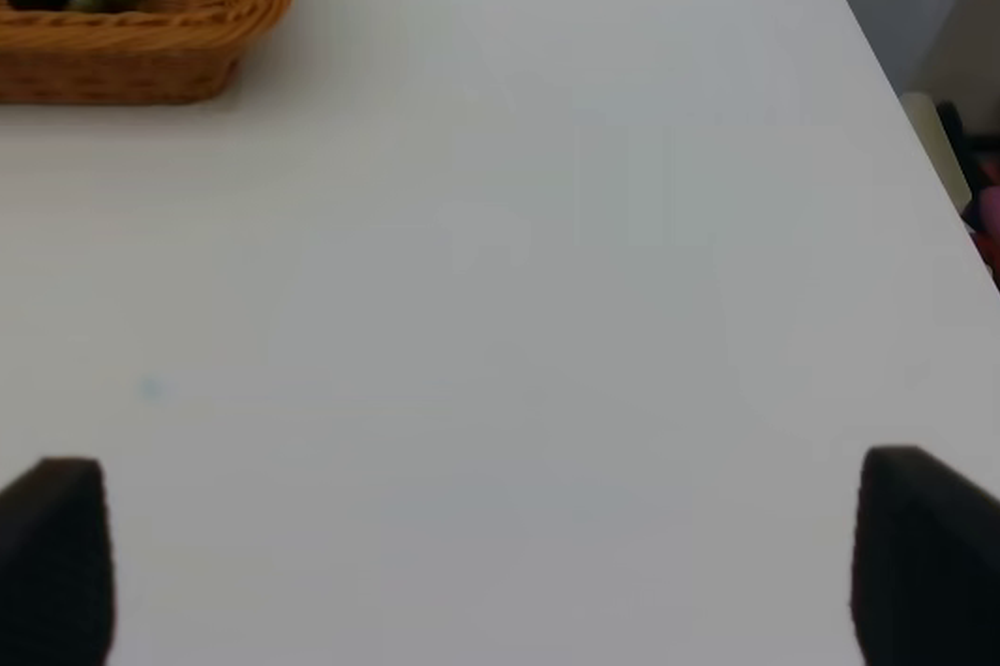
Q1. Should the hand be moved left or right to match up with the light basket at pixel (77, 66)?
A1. Confirmed: left.

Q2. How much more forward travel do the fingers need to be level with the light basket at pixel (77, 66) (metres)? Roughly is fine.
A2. 0.38m forward.

